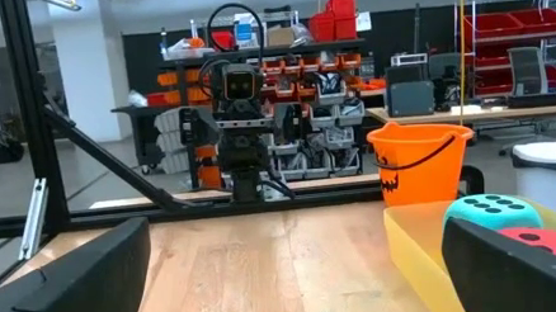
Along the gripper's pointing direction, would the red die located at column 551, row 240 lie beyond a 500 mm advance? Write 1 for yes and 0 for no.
0
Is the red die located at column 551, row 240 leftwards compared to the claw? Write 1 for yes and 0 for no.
0
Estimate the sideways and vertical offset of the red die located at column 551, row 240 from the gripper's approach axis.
259 mm to the right, then 143 mm down
